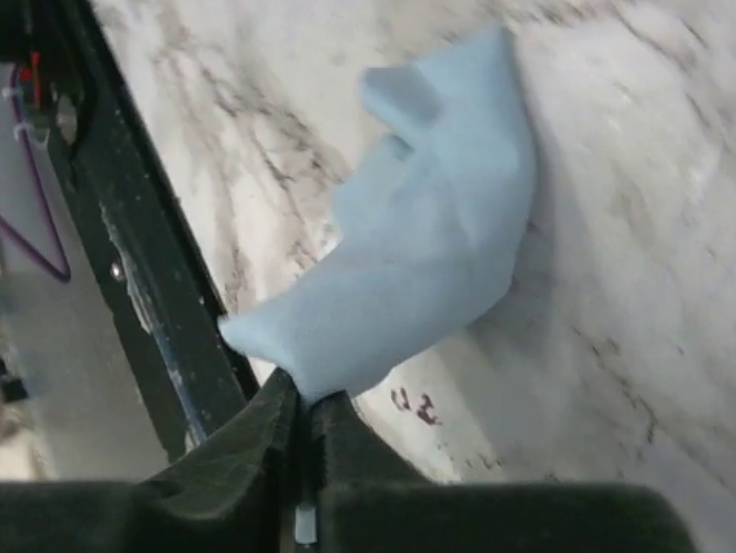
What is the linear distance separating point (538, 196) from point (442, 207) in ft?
0.08

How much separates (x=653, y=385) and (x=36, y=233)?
522 millimetres

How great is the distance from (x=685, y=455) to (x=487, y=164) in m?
0.08

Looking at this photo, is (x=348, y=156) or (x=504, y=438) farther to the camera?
(x=348, y=156)

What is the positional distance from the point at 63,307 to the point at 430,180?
0.44m

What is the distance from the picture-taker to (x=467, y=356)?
6.93 inches

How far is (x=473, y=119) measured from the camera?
0.15m

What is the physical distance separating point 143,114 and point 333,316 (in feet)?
0.75

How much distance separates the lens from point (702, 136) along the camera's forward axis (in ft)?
0.40

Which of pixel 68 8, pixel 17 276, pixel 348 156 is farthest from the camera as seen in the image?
pixel 17 276

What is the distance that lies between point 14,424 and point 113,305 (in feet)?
1.62

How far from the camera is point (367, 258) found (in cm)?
14.1

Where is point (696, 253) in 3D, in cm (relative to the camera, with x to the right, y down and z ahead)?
(6.6, -0.5, 12.5)

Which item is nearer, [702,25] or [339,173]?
[702,25]

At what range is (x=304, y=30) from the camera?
202 millimetres

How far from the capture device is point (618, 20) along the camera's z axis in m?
0.13

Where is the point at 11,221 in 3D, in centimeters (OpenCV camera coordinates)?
(-35.0, -5.5, 57.3)

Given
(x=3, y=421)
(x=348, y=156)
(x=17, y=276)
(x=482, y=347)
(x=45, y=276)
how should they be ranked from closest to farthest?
(x=482, y=347), (x=348, y=156), (x=45, y=276), (x=17, y=276), (x=3, y=421)

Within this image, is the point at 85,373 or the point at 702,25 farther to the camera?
the point at 85,373

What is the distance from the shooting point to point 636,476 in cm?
14.4

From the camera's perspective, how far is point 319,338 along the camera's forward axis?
0.13 meters

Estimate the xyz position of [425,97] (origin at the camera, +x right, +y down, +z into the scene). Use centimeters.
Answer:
(1.5, -4.6, 15.9)

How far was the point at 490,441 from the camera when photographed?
175mm
